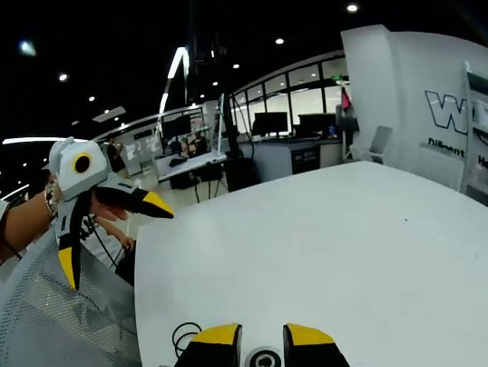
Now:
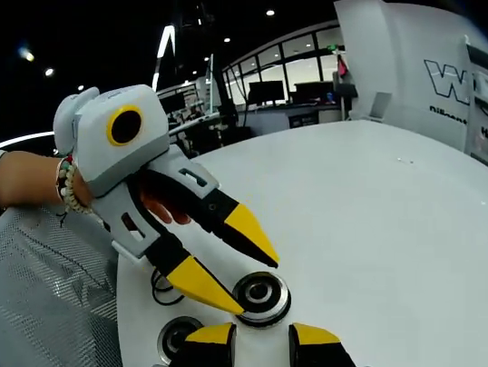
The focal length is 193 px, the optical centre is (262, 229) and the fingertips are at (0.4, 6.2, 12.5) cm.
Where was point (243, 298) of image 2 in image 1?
[253, 366]
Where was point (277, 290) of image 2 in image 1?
[278, 362]
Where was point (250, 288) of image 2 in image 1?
[259, 359]
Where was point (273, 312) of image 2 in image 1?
out of view
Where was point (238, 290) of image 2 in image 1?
[249, 359]
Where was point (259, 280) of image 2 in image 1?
[266, 353]
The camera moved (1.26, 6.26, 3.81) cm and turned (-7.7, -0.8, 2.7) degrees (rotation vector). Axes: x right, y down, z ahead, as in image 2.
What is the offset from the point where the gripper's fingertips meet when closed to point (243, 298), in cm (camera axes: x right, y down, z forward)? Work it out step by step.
Same point in image 1: (253, 366)
Lens distortion: too large to triangulate
Estimated depth ≈ 13.1 cm
Right of the camera ≈ -1.4 cm
Down from the camera ≈ 4.9 cm
From the fingertips = (right, down, depth) − fingertips = (-1.4, 4.9, 13.1) − (0.4, 6.2, 12.5) = (-1.8, -1.3, 0.6) cm
Between the fingers? maybe
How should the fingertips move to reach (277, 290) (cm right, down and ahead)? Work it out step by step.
Same point in image 1: (278, 362)
Lens distortion: too large to triangulate
Estimated depth ≈ 13.2 cm
Right of the camera = (x − centre x) × depth / focal length = (277 − 262) × 13.2 / 193 = 1.0 cm
Down from the camera = (y − centre y) × depth / focal length = (290 − 229) × 13.2 / 193 = 4.2 cm
From the fingertips = (right, down, depth) − fingertips = (1.0, 4.2, 13.2) − (0.4, 6.2, 12.5) = (0.6, -2.0, 0.7) cm
Between the fingers? no
